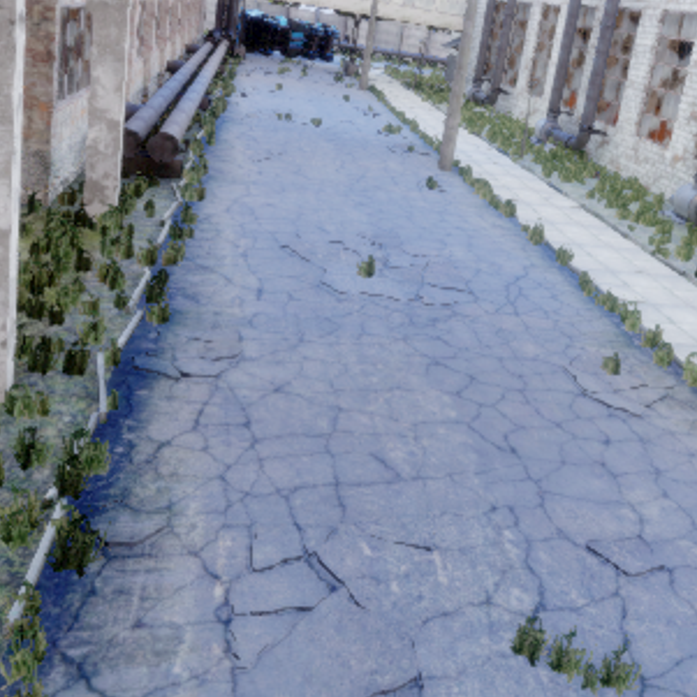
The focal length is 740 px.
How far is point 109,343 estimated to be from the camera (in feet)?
36.3

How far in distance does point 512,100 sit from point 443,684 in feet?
134

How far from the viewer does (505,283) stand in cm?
1528

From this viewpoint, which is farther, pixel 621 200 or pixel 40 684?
pixel 621 200

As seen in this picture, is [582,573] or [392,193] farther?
[392,193]

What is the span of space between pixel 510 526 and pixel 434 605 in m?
1.49

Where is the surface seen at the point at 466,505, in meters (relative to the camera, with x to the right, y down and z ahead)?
(1.36, 1.66, 8.56)

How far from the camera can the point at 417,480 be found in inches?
351

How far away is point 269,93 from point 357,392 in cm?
2985

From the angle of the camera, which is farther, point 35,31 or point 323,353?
point 35,31

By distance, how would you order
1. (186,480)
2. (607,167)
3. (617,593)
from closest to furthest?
(617,593), (186,480), (607,167)

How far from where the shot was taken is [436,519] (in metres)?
8.31

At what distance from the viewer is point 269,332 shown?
11948mm

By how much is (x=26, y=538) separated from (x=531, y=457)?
552 centimetres

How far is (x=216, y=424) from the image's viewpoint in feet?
31.2

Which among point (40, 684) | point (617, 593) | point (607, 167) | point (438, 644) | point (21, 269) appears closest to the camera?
point (40, 684)

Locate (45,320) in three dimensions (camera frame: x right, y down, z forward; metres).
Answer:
(-4.26, -0.54, 11.48)

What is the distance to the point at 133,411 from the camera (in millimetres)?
9613

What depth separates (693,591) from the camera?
766 cm

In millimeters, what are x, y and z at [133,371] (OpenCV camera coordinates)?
(-2734, 180, 10446)

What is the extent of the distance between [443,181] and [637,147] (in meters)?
10.3

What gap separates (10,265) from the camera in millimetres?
8818

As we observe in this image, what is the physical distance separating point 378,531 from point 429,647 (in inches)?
56.9
